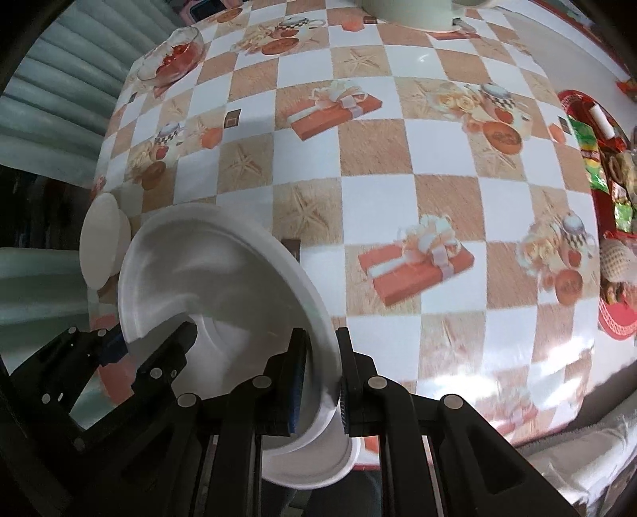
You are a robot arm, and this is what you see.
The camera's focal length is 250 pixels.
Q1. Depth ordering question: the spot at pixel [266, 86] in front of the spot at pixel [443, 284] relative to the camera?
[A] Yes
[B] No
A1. B

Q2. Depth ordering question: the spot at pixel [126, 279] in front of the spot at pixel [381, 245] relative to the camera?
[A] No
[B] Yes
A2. B

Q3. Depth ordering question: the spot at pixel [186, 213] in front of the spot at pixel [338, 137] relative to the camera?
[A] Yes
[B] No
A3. A

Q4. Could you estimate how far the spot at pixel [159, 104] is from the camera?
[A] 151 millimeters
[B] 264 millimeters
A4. B

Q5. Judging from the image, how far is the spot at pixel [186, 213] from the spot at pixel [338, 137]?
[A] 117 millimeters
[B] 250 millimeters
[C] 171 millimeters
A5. C

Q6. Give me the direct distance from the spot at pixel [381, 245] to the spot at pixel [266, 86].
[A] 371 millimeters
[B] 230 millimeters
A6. B

